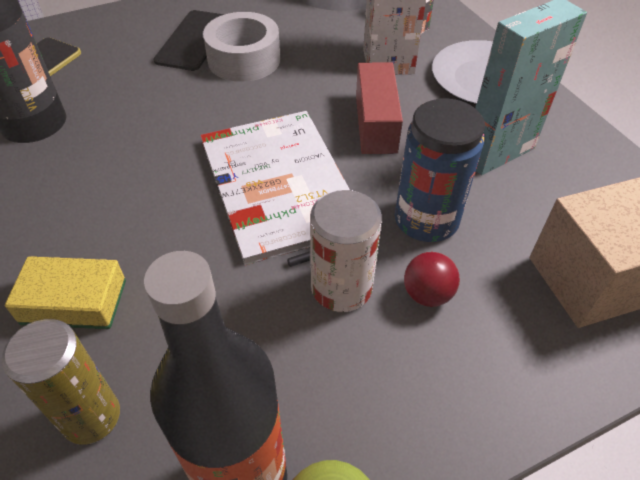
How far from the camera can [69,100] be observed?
0.83 meters

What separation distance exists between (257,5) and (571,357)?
0.76m

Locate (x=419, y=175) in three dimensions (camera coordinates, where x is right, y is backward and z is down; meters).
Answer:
(0.101, -0.587, -0.066)

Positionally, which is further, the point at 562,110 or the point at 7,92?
the point at 562,110

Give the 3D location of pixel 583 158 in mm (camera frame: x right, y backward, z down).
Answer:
(344, -753, -106)

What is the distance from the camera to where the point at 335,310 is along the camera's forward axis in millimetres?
598

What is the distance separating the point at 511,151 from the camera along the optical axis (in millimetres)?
731

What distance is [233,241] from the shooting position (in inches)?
26.11

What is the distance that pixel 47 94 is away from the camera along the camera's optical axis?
74.6 cm

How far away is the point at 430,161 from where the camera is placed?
1.855ft

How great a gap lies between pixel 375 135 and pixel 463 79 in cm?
21.5

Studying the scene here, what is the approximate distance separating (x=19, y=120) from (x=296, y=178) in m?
0.37

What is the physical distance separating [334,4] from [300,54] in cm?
14.2

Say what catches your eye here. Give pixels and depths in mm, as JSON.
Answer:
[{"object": "phone", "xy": [186, 43], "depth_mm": 903}]

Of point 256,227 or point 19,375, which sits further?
point 256,227

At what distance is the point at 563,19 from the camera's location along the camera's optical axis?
1.978ft

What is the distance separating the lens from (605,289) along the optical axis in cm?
53.8

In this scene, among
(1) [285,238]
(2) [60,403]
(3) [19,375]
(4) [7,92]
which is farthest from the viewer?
(4) [7,92]
